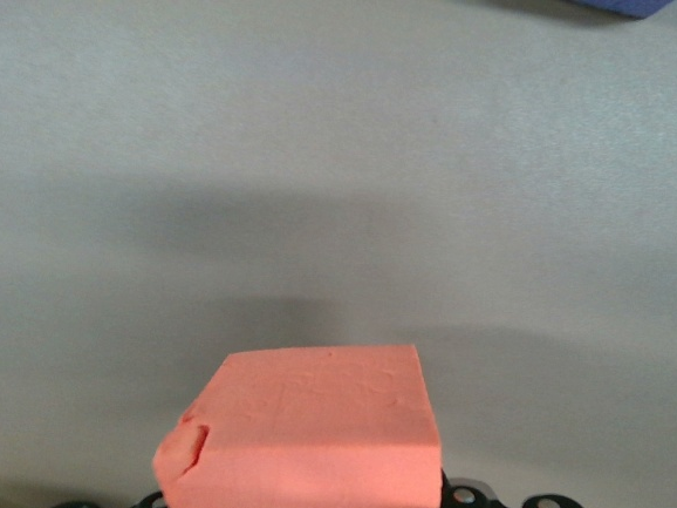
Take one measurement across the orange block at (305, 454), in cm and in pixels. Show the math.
Real span ~ 6.1 cm
Opposite edges: (156, 454), (439, 454)
Span in the image = 439 - 156 = 283 px
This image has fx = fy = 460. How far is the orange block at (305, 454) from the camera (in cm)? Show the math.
Distance = focal length * real span / span in the image = 460 * 6.1 / 283 = 9.9 cm
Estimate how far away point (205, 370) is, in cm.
25.5
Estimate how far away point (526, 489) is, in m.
0.251
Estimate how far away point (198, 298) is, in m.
0.246
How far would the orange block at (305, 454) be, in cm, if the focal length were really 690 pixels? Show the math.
Distance = focal length * real span / span in the image = 690 * 6.1 / 283 = 14.9 cm
